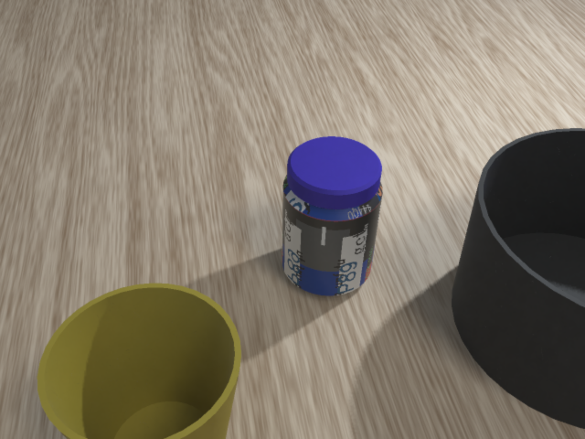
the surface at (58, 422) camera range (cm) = 26
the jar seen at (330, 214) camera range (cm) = 37
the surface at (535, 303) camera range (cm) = 32
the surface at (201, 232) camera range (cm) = 47
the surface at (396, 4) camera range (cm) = 78
